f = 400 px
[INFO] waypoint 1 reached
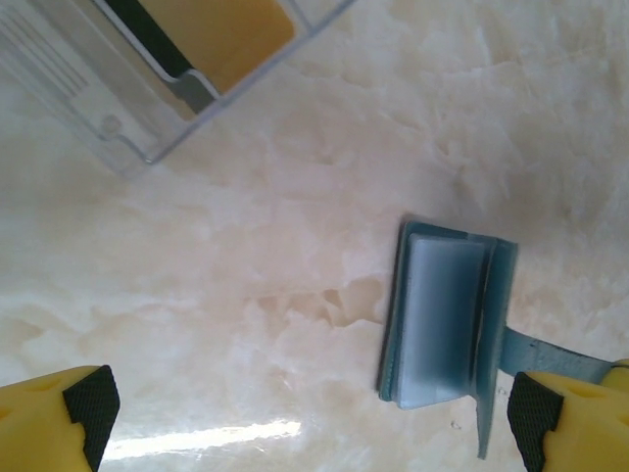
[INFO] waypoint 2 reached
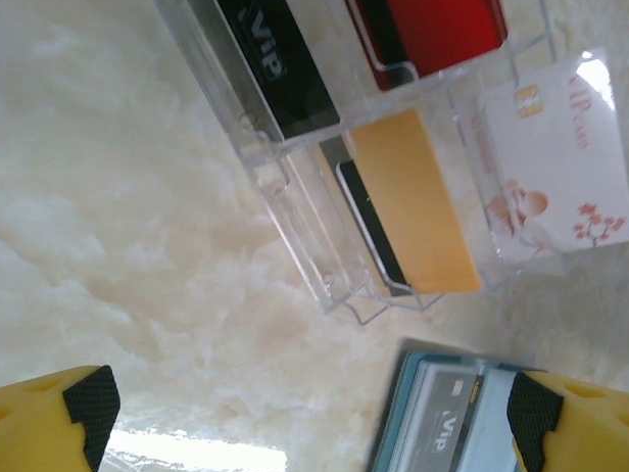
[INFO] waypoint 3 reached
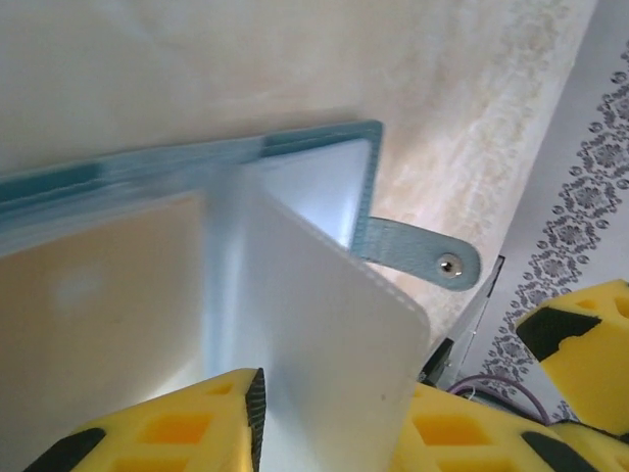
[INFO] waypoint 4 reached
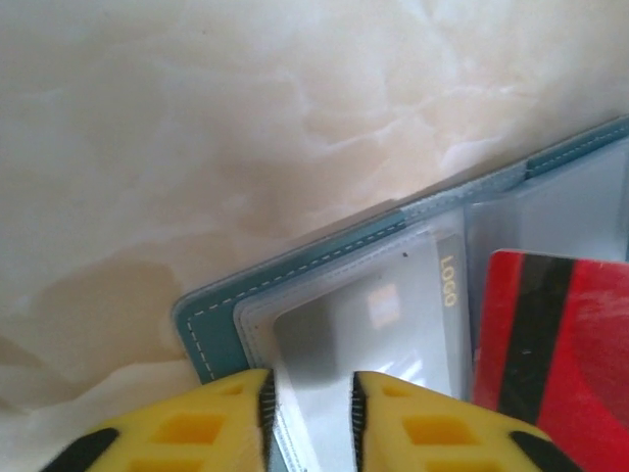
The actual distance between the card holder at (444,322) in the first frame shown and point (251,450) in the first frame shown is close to thirteen centimetres.
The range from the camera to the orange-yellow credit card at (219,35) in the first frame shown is twelve centimetres.
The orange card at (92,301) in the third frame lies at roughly eight centimetres from the camera.
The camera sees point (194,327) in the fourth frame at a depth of eight centimetres.
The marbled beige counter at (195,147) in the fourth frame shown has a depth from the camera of seven centimetres.
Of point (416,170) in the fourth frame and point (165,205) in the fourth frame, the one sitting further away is point (416,170) in the fourth frame.
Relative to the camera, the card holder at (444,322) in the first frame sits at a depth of twenty-four centimetres.
